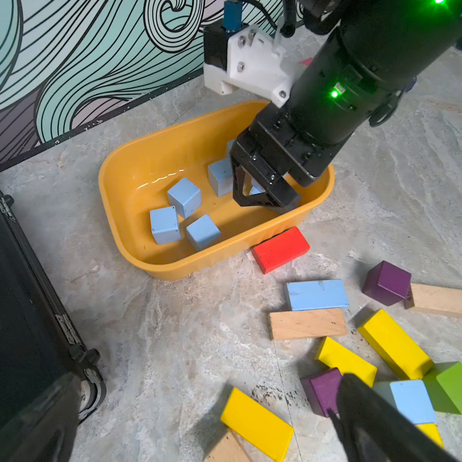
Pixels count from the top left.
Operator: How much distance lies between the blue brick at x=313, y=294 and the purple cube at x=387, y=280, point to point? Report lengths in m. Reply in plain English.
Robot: The real-world distance between the blue brick at x=313, y=294 and the purple cube at x=387, y=280 is approximately 0.074 meters.
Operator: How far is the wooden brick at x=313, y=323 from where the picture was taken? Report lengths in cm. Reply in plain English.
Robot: Looking through the camera, the wooden brick at x=313, y=323 is about 26.4 centimeters away.
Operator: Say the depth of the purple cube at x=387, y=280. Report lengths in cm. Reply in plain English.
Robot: The purple cube at x=387, y=280 appears at a camera distance of 26.5 centimeters.
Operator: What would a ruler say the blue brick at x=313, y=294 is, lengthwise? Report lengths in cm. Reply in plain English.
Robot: The longest measurement of the blue brick at x=313, y=294 is around 6.1 centimeters.
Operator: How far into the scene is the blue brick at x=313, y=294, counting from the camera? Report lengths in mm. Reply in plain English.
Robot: In camera coordinates, the blue brick at x=313, y=294 has a depth of 276 millimeters.
